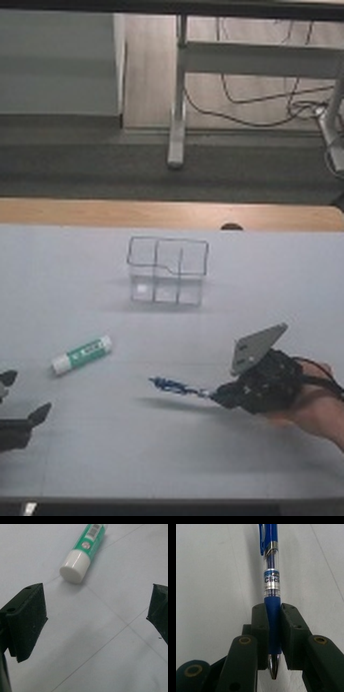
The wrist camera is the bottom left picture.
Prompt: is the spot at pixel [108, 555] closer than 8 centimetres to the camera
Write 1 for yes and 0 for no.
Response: 0

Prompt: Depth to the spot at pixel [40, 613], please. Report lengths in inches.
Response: 4.0 inches

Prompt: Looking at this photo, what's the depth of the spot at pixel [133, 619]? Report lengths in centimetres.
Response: 14.4 centimetres

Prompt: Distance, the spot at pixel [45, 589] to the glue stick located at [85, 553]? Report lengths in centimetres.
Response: 5.7 centimetres

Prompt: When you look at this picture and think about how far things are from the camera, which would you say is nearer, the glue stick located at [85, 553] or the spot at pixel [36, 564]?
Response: The glue stick located at [85, 553]

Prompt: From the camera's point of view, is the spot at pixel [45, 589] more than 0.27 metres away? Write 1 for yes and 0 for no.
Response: 0

